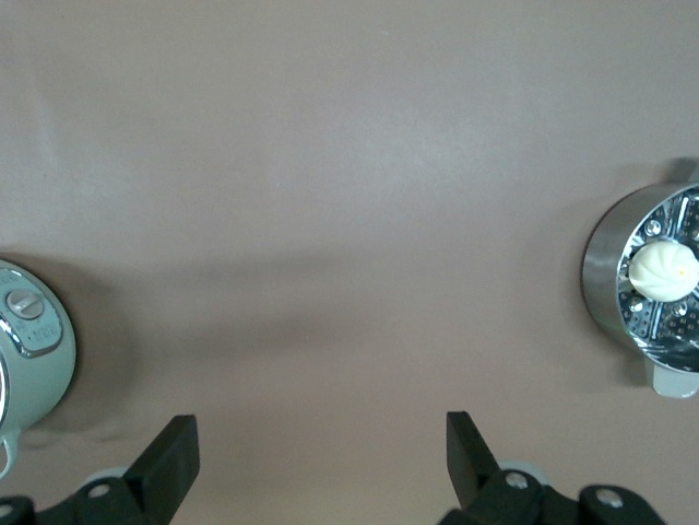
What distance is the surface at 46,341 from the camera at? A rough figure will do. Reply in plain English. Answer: It's 51 centimetres away.
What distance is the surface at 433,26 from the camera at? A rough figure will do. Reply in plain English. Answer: It's 53 centimetres away.
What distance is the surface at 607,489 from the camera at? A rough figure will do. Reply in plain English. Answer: It's 10 centimetres away.
